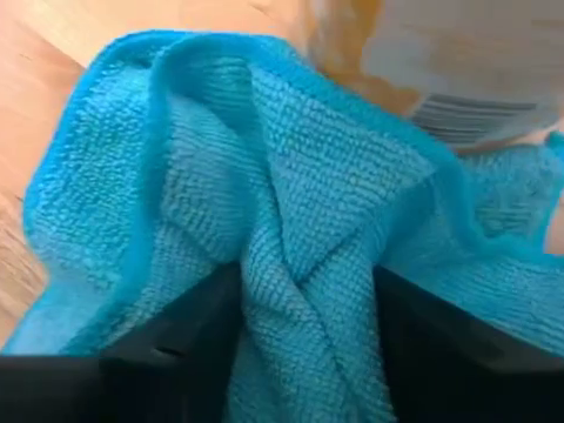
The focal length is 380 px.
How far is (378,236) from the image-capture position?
96 millimetres

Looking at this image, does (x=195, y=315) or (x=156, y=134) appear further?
(x=156, y=134)

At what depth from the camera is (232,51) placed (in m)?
0.101

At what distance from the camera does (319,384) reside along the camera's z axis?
87 mm

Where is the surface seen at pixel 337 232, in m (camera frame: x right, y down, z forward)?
(0.014, 0.005, 0.094)

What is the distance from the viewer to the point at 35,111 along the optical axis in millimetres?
105

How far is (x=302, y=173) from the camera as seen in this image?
0.097m

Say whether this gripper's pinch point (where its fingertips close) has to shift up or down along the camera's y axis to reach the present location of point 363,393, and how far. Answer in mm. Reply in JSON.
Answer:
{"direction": "down", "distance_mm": 23}

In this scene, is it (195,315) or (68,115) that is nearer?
(195,315)

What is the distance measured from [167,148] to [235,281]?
0.038 meters

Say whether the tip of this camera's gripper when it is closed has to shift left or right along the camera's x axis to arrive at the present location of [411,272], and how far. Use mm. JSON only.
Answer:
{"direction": "right", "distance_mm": 27}

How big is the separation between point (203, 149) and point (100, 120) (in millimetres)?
29

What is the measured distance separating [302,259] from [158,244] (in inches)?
1.41

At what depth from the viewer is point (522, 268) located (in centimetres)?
10.0

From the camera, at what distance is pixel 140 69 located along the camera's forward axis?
103 millimetres

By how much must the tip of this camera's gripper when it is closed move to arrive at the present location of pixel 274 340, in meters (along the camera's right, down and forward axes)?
(-0.009, 0.011, -0.020)

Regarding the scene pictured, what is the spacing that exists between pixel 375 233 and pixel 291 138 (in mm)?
32

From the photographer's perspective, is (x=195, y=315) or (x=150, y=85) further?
(x=150, y=85)

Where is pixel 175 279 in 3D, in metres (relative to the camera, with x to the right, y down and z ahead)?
(-0.026, 0.017, 0.094)

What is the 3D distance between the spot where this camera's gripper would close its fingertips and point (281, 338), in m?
0.024

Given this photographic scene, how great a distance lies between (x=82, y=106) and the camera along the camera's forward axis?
97 millimetres

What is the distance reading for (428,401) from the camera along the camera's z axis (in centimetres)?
7.3

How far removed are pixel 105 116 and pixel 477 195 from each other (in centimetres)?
10.1

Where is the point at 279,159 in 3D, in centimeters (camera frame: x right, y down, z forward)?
(-0.1, -1.3, 9.7)
